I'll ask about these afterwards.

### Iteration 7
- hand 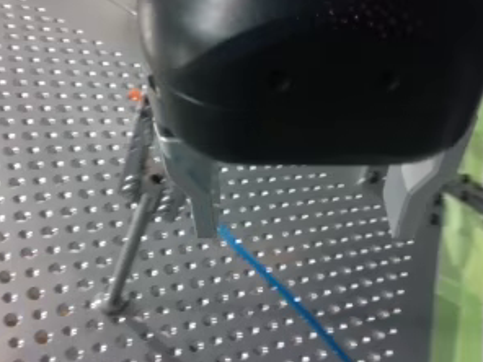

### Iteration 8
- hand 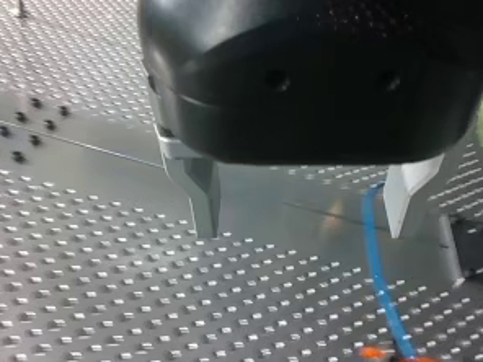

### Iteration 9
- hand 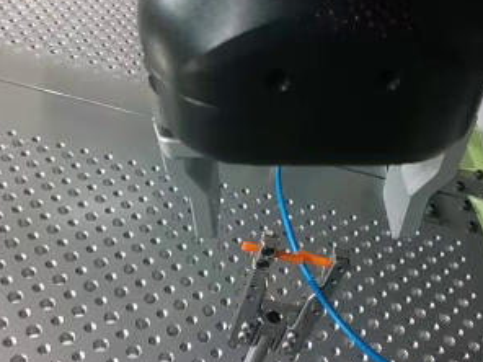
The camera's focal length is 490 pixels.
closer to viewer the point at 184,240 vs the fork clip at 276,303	the fork clip at 276,303
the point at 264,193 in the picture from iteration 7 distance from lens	16.6 inches
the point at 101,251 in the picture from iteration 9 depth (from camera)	14.0 inches
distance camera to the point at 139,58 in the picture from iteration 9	22.0 inches
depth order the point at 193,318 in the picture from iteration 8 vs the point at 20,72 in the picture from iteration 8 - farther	the point at 20,72 in the picture from iteration 8
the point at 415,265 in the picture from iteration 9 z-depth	16.2 inches
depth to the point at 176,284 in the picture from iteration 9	13.7 inches
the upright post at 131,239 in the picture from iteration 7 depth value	10.3 inches
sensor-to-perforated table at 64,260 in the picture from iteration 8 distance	15.1 inches
